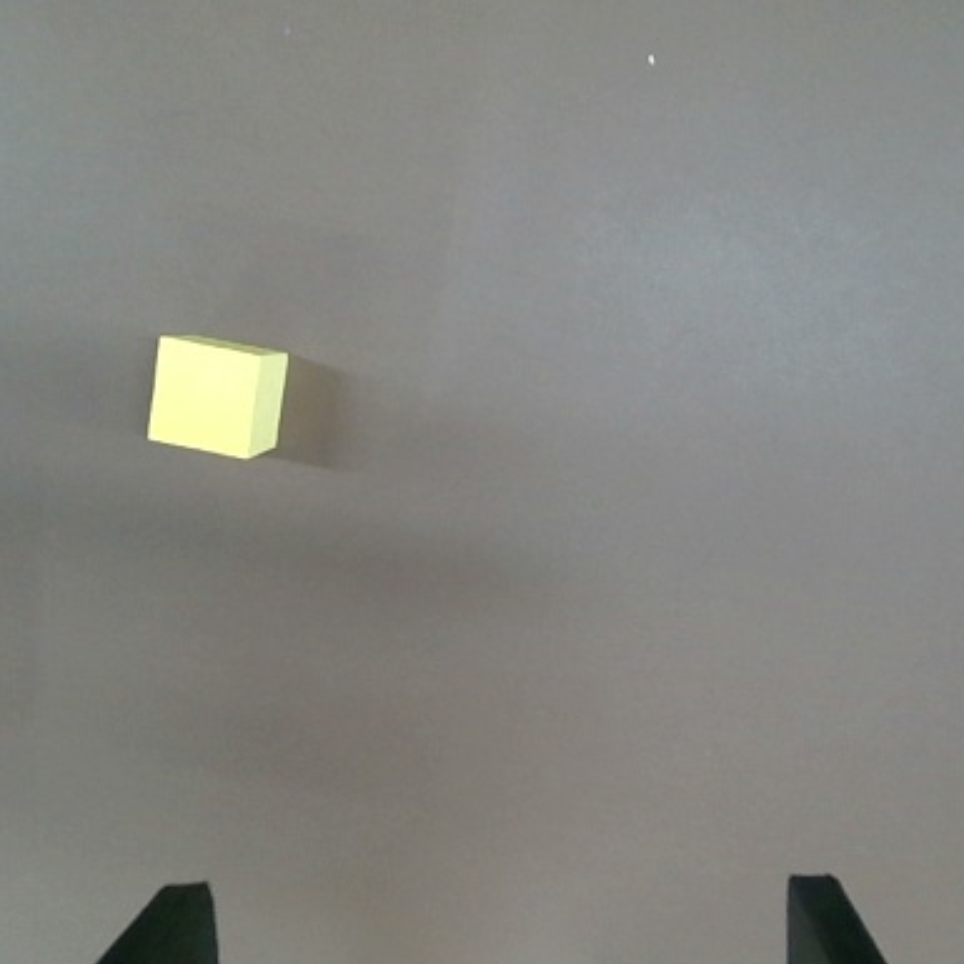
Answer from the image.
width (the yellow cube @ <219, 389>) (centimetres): 7.3
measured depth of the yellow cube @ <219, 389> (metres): 0.567
